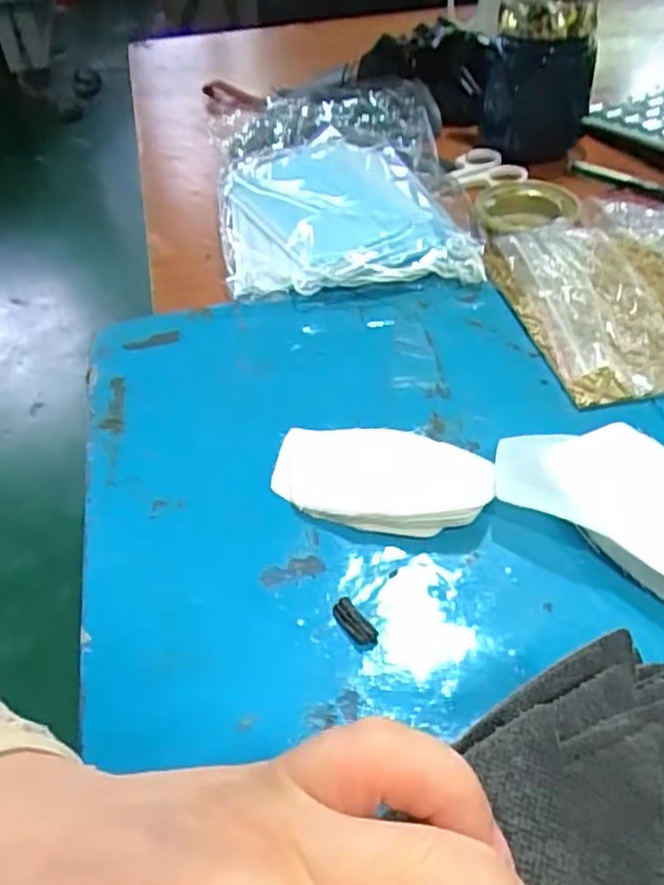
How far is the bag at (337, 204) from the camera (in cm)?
53.4
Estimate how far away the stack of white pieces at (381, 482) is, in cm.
33.0
